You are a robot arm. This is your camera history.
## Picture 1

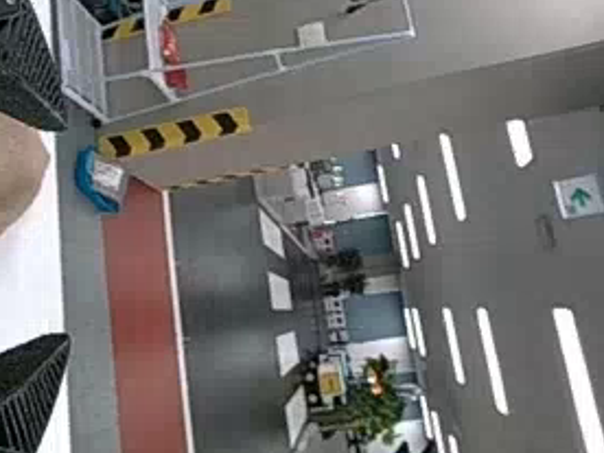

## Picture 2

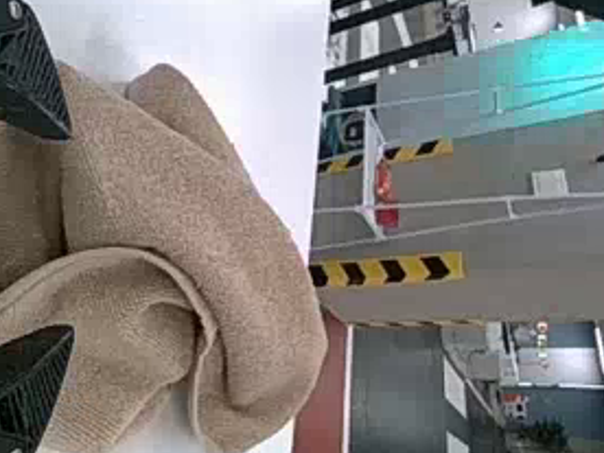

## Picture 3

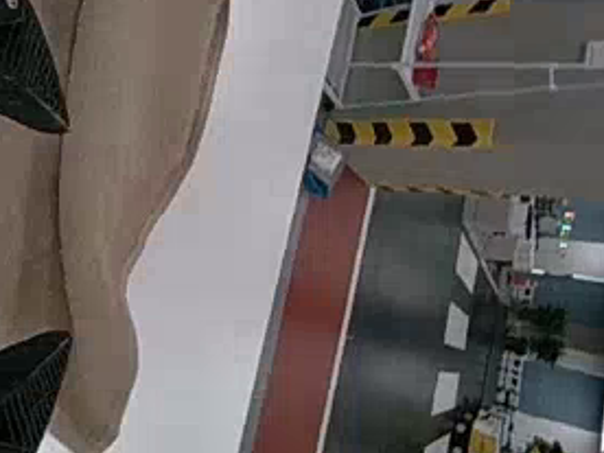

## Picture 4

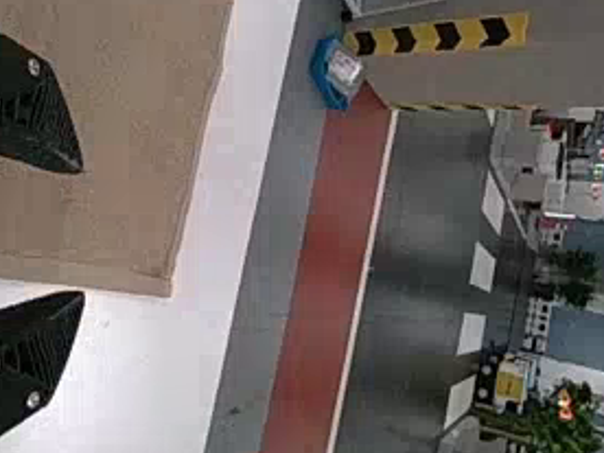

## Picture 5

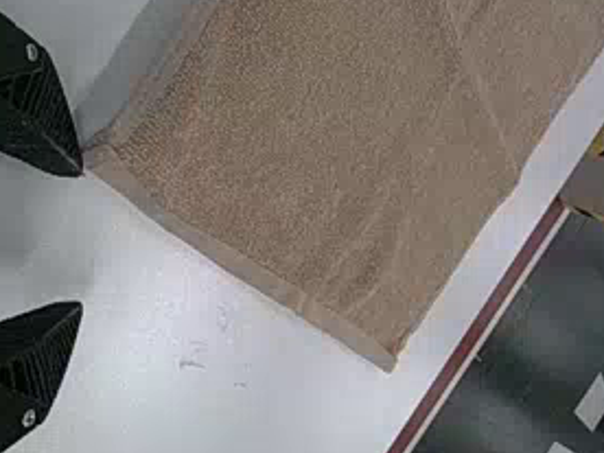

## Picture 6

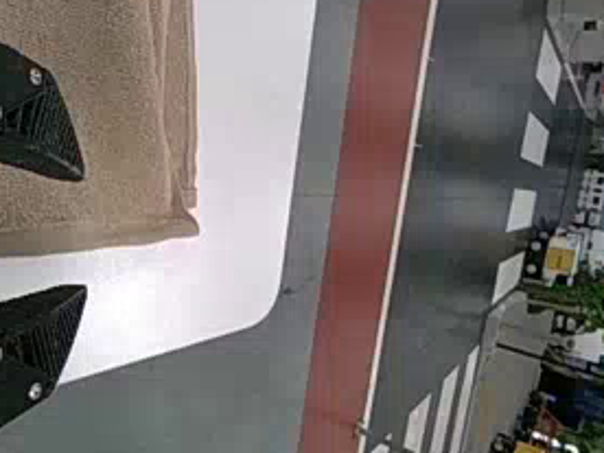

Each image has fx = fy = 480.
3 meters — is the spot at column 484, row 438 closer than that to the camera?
No
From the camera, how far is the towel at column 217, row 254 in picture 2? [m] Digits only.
0.25
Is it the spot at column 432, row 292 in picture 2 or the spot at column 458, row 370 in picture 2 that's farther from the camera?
spot at column 458, row 370 in picture 2
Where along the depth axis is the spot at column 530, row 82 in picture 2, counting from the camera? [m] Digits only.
2.26
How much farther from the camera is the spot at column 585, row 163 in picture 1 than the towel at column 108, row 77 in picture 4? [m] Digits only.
2.85
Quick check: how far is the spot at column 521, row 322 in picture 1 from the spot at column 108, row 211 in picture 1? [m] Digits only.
4.15
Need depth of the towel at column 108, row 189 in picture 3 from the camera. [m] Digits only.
0.32
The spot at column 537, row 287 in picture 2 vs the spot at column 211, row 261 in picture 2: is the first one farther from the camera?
Yes
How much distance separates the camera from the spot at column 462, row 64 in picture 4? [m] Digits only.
2.33
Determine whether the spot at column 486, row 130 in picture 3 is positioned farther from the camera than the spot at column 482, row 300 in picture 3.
No
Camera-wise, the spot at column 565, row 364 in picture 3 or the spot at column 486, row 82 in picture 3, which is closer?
spot at column 486, row 82 in picture 3
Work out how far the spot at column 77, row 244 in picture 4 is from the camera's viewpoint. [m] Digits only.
0.31
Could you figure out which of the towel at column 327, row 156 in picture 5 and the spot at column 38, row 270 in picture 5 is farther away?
towel at column 327, row 156 in picture 5
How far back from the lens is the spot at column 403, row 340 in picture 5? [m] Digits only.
0.42
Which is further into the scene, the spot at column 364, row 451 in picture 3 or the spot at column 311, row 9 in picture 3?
spot at column 364, row 451 in picture 3
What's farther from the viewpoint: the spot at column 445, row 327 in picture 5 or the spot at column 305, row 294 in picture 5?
spot at column 445, row 327 in picture 5
